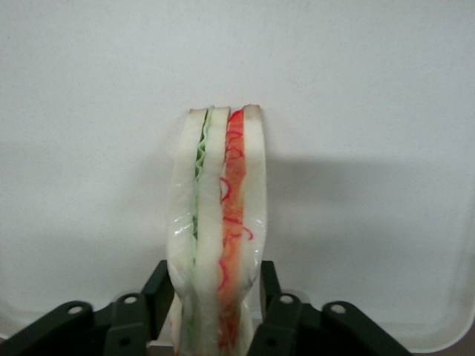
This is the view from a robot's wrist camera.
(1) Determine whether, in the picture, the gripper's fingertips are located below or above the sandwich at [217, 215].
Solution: below
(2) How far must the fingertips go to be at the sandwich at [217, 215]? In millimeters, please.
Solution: 46
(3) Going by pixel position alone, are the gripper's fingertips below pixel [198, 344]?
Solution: no
